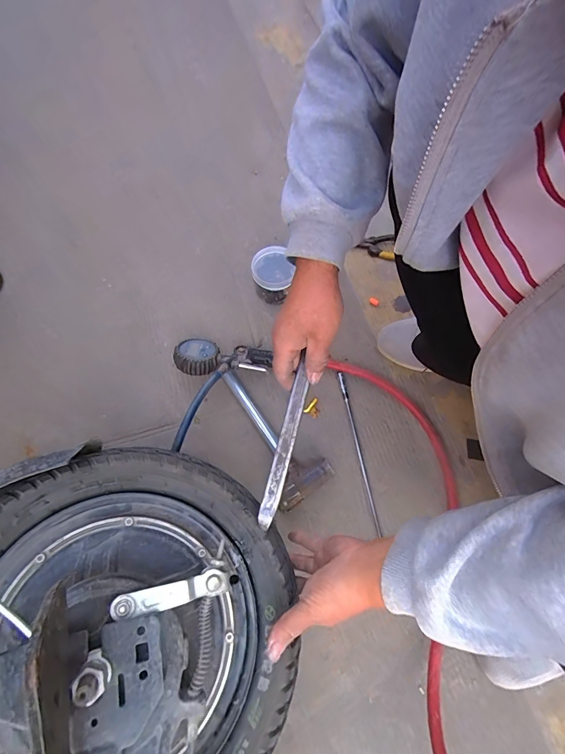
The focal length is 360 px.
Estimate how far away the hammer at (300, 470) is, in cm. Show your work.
Edges: (232, 369), (293, 508)
Real size across the view ≈ 24.5 cm
Apparent size = √((293 - 232)² + (508 - 369)²) = 152 px
Depth = focal length × real size / apparent size = 360 × 24.5 / 152 = 58.0 cm
